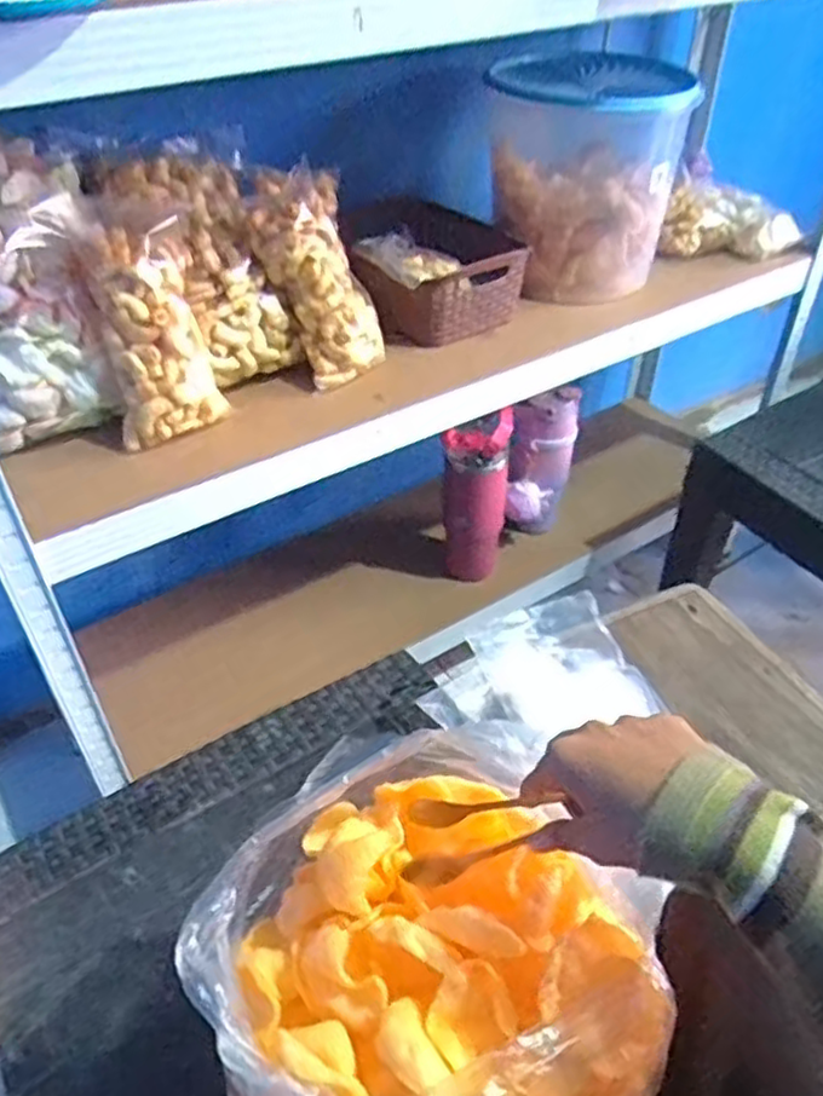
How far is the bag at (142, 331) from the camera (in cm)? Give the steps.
Opposite edges: (120, 219), (179, 437)
True span ≈ 22.5 cm
Span in pixels = sqrt((179 - 120)^2 + (437 - 219)^2) = 226 px
Focal length ≈ 810 px
Distance from the camera = focal length * true span / span in pixels = 810 * 22.5 / 226 = 80.6 cm
